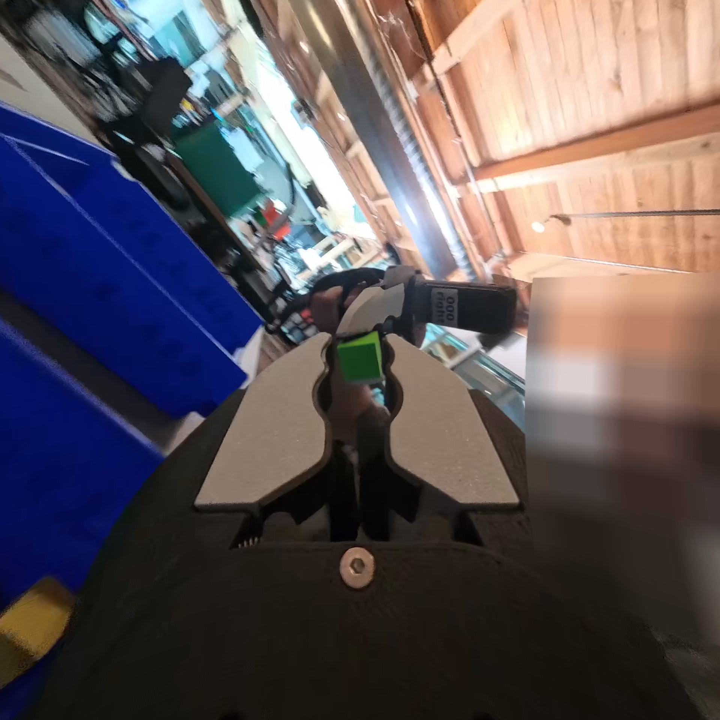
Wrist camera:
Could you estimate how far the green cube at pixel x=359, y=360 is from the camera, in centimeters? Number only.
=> 13.3
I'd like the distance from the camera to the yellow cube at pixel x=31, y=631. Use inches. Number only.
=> 5.3
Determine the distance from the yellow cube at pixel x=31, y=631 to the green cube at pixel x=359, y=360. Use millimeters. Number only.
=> 190
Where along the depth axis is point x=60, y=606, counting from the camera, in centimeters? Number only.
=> 14.7
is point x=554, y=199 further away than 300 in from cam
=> no
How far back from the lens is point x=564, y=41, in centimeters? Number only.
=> 224.4
